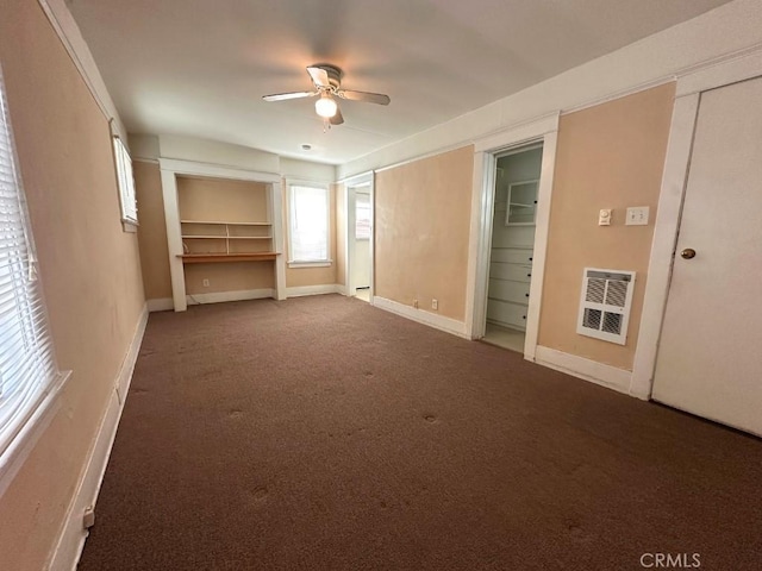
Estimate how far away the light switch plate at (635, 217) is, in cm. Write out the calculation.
Edge pixels: (625, 216), (649, 216)
True size ≈ 16.3 cm
Apparent size = 649 − 625 = 24 px
Focal length ≈ 310 px
Depth = focal length × true size / apparent size = 310 × 16.3 / 24 = 210.5 cm
